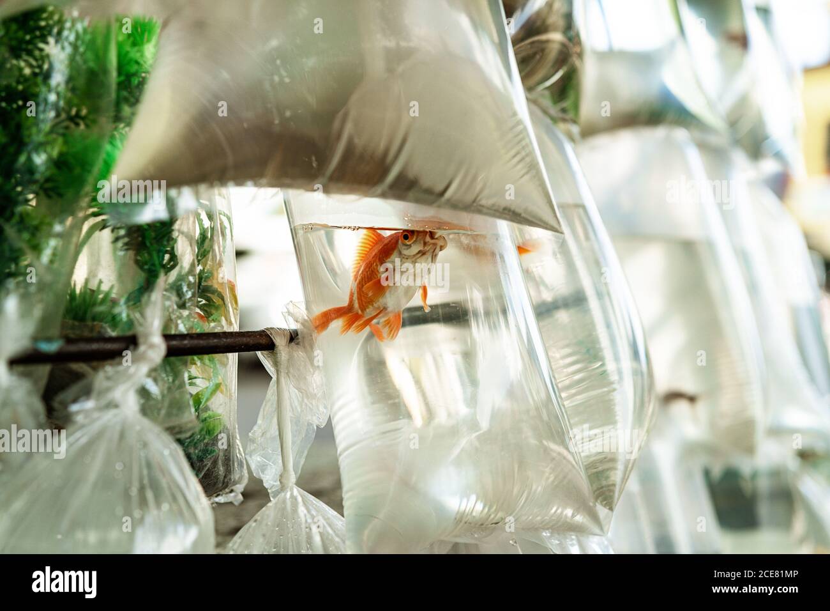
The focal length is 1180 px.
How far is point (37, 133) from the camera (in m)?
0.462
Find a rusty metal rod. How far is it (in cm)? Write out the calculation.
Position in the image: (226, 339)
Edge pixels: (11, 360), (583, 298)
Size in the image = sqrt((583 - 11)**2 + (360 - 298)**2) = 575 px
True size ~ 24.2 cm
Distance = focal length * true size / size in the image = 1180 * 24.2 / 575 = 49.7 cm
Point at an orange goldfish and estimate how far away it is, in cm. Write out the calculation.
Position in the image: (373, 285)
Edge pixels: (341, 333), (422, 232)
Size in the image = sqrt((422 - 341)**2 + (333 - 232)**2) = 129 px
True size ~ 5.8 cm
Distance = focal length * true size / size in the image = 1180 * 5.8 / 129 = 53.1 cm
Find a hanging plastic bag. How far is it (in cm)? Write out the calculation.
Position in the image: (587, 324)
Edge pixels: (540, 111), (613, 507)
Size in the image = sqrt((613 - 540)**2 + (507 - 111)**2) = 403 px
True size ~ 22.2 cm
Distance = focal length * true size / size in the image = 1180 * 22.2 / 403 = 65.0 cm
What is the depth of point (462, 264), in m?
0.539
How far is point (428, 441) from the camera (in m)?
0.521
